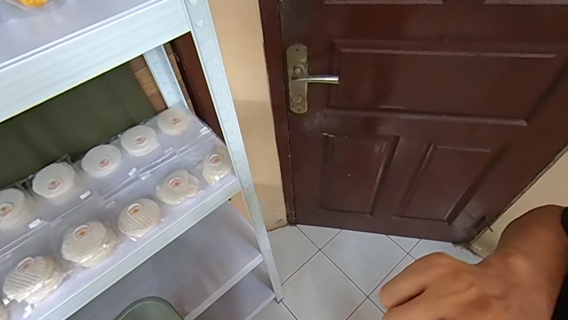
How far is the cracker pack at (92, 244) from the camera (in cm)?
60.5
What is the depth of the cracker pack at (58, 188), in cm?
68.0
